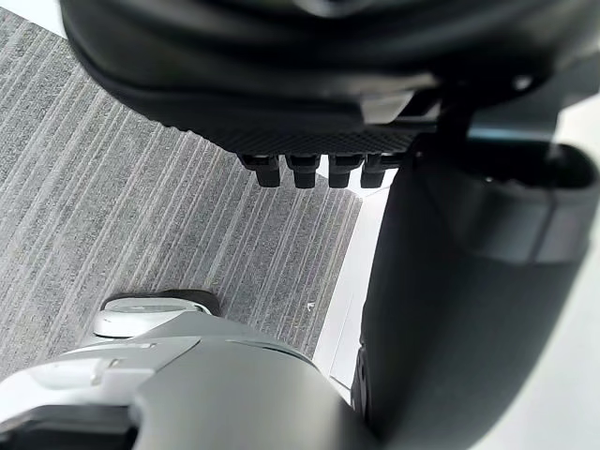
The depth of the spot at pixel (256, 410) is 2.9 in.
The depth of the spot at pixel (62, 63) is 20.5 in.
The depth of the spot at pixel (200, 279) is 22.8 in.
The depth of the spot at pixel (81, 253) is 20.0 in.
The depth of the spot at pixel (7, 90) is 19.1 in.
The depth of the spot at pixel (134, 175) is 21.7 in.
